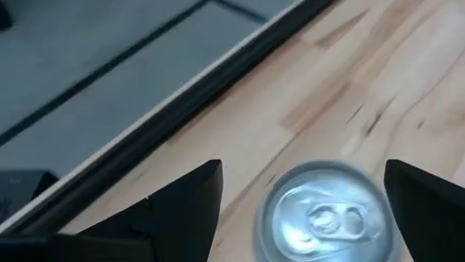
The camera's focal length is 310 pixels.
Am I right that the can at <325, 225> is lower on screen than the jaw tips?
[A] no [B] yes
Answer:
[B] yes
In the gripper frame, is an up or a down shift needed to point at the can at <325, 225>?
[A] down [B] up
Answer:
[A] down
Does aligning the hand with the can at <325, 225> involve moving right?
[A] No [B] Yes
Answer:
[B] Yes
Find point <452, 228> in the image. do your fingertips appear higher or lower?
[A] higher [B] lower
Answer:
[A] higher
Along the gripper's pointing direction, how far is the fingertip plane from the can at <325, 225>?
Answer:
6 mm
